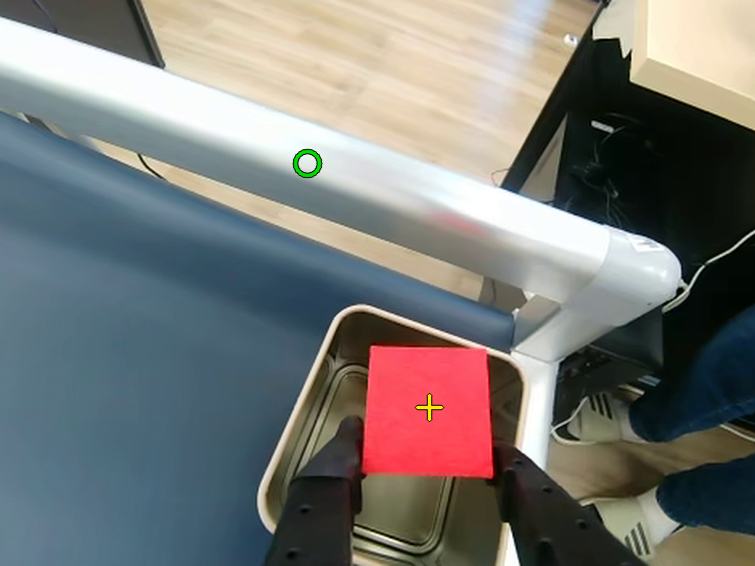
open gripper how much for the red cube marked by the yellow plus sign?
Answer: ~0.038 m.
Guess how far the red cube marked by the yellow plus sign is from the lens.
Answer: ~0.120 m.
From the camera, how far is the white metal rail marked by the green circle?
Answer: ~0.172 m.
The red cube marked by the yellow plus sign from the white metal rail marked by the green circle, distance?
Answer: ~0.117 m.
